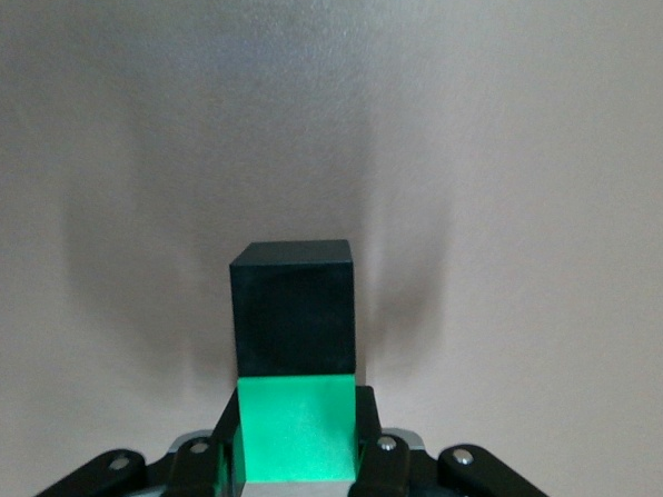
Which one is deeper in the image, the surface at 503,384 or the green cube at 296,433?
surface at 503,384
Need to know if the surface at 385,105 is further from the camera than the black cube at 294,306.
Yep.
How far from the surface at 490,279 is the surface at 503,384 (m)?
0.042
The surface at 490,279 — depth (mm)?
162
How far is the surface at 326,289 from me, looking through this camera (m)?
0.124
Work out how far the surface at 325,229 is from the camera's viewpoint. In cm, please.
15.6
